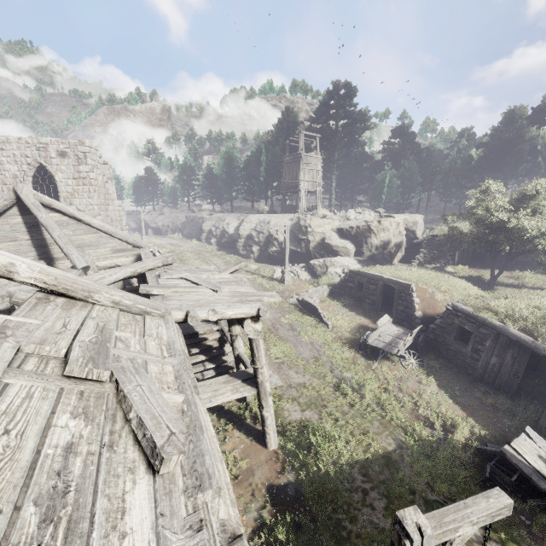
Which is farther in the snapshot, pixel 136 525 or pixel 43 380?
pixel 43 380

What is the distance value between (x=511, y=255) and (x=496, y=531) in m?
17.3

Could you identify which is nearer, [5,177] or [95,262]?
[95,262]

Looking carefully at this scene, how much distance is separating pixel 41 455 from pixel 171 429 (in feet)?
3.35

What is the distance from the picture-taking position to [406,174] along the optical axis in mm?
39031

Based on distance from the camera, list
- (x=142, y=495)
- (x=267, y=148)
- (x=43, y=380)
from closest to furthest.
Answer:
(x=142, y=495)
(x=43, y=380)
(x=267, y=148)

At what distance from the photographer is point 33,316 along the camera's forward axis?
13.4 feet

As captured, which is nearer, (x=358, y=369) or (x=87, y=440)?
(x=87, y=440)

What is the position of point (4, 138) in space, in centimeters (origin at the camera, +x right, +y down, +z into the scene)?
(-1662, -832, 1691)

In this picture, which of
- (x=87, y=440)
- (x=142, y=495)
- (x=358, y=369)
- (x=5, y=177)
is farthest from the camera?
(x=5, y=177)

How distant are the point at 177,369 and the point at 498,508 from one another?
4.46 metres

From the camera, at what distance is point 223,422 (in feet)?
31.1

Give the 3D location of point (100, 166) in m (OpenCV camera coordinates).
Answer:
(-12.43, -7.64, 19.64)

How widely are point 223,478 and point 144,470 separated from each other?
962 mm

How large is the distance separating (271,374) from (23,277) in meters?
6.66

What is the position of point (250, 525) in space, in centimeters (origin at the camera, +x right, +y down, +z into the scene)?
(-56, 630, 680)

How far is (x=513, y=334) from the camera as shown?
35.1 ft

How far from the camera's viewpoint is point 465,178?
33344 mm

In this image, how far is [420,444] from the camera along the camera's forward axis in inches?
343

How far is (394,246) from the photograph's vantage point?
24875 millimetres

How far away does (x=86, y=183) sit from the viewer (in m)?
18.3

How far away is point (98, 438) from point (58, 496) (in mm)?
600

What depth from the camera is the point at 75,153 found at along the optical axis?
17781mm
